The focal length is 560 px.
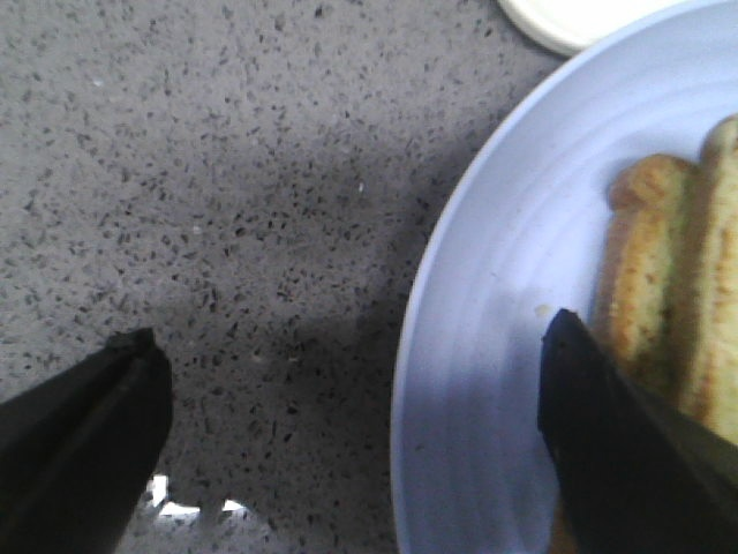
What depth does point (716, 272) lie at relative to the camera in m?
0.121

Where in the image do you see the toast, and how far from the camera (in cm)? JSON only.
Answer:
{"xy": [669, 289], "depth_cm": 13.4}

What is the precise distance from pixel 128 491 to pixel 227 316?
2.74 inches

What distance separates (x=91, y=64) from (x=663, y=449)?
170mm

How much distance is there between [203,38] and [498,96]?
89 mm

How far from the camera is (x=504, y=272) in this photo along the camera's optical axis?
148mm

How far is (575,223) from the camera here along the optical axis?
0.153 metres

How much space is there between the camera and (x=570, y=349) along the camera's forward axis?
97 millimetres

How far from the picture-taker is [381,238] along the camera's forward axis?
15.9 cm

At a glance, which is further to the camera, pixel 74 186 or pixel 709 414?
pixel 74 186

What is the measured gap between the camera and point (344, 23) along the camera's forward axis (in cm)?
17.1

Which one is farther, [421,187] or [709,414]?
[421,187]

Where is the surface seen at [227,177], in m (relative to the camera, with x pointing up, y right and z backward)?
(0.021, -0.040, -0.161)

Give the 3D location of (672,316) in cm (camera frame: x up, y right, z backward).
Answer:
(-1.5, 7.0, -13.1)

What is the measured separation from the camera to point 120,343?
88 mm

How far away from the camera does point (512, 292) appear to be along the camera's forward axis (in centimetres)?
14.9

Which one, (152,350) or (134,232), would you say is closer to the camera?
(152,350)

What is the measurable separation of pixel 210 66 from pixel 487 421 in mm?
126
